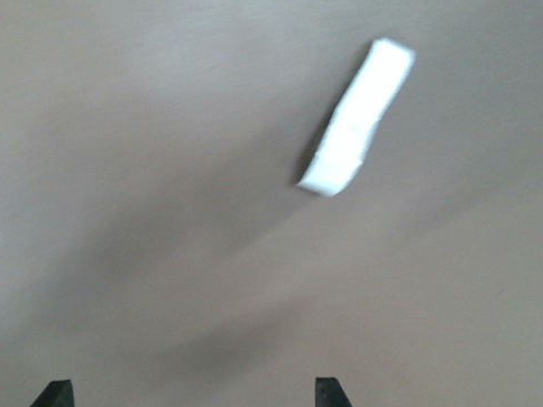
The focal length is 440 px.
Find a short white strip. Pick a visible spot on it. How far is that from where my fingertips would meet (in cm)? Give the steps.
Where the fingertips would meet: at (195, 388), depth ~ 16.4 cm
Short white strip: at (358, 116), depth ~ 19.7 cm
Forward = object depth - fingertip depth = 19.7 - 16.4 = 3.3 cm
Right of the fingertips ~ 7.2 cm
Down from the fingertips ~ -11.2 cm
Distance = sqrt(forward**2 + right**2 + down**2) = sqrt(3.3**2 + 7.2**2 + (-11.2)**2) = 13.7 cm
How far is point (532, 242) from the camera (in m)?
0.230
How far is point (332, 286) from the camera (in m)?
0.232
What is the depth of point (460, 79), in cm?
20.3
